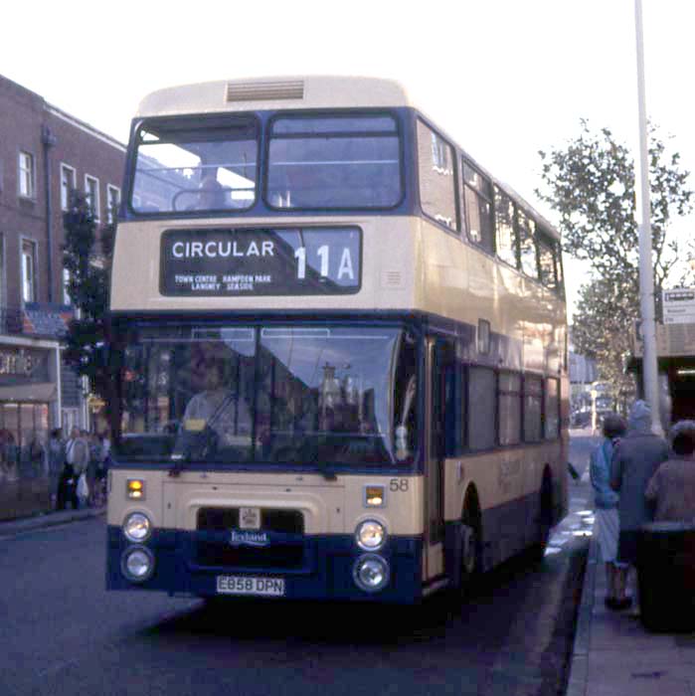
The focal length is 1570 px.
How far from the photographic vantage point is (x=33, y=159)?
45.1m

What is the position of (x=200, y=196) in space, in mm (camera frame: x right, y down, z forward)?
(-1123, -1157, 11977)

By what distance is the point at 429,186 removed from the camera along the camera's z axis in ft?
40.2

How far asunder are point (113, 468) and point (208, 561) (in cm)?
102

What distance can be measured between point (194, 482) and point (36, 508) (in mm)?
20603

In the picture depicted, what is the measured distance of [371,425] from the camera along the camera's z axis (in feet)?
37.3

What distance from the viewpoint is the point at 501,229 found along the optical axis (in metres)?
16.1

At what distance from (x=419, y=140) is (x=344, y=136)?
0.59 metres

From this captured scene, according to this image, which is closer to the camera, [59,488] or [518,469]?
[518,469]

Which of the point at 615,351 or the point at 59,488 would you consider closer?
the point at 59,488

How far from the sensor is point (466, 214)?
1401 centimetres

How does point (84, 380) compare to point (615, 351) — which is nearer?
point (615, 351)

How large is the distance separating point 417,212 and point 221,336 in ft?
5.67

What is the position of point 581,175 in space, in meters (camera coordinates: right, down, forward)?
(4.68, -3.46, 31.45)

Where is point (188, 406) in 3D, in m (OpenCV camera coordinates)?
(-1.18, 0.43, 11.65)

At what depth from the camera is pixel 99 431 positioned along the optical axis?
4322cm

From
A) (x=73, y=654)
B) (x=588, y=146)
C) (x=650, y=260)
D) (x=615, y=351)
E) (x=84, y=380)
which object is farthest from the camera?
(x=84, y=380)

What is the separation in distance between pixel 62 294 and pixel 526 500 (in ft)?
104

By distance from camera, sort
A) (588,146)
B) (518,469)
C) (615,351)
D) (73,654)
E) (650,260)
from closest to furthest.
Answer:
(73,654) → (518,469) → (650,260) → (588,146) → (615,351)

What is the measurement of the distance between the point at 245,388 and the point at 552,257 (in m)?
9.30

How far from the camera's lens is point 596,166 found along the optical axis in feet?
104

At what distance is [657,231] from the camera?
31609mm

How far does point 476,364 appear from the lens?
14.0m
